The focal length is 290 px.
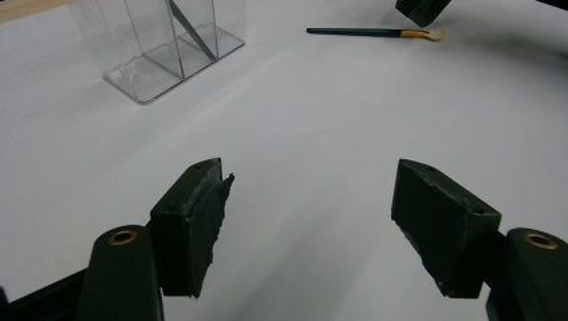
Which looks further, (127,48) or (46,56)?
(46,56)

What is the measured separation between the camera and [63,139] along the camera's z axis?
206mm

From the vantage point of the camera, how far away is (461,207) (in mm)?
70

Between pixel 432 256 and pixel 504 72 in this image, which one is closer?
pixel 432 256

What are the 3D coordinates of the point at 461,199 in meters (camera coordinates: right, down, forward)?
(0.044, 0.010, 0.072)

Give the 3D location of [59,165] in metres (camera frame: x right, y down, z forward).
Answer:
(-0.151, 0.003, 0.194)

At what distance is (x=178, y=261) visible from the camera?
0.231ft

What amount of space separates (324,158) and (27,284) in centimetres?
18.9

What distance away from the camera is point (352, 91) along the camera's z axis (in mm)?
266

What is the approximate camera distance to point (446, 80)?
290 mm

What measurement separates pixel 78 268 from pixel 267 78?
199 mm

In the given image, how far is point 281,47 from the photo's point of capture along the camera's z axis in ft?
0.979

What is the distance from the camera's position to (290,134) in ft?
0.750

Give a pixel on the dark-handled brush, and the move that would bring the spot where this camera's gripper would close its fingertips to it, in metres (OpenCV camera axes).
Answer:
(362,30), offset (0.078, -0.154, 0.210)

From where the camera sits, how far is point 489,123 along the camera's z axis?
258 millimetres

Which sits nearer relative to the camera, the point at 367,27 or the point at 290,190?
the point at 290,190

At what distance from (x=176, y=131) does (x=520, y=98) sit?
0.323 m

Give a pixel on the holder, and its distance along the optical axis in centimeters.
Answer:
(166,46), 21.9 centimeters

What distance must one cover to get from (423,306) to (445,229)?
0.371ft
